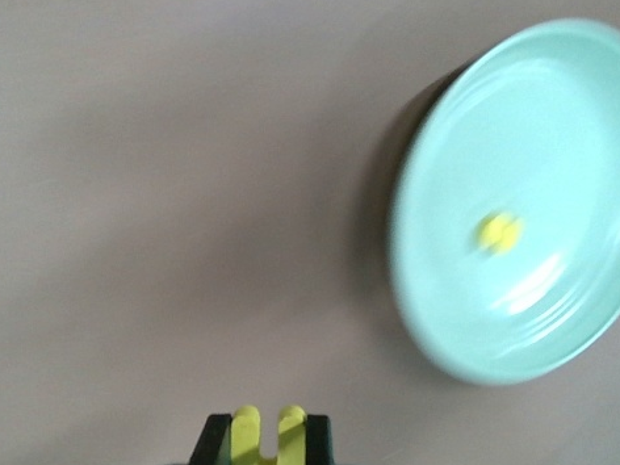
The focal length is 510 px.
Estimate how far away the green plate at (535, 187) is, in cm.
27.4
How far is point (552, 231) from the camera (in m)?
0.31
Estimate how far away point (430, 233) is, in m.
0.28
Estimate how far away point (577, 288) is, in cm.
33.0
